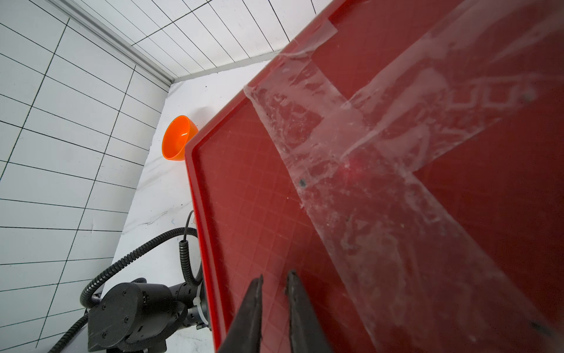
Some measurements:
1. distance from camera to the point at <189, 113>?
In this image, the depth of the point at <189, 113> is roughly 59.5 centimeters.
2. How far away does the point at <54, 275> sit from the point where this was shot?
In camera coordinates, the point at <54, 275> has a depth of 53.6 centimeters.
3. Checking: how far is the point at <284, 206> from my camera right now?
The estimated depth of the point at <284, 206> from the camera is 11.8 centimeters.
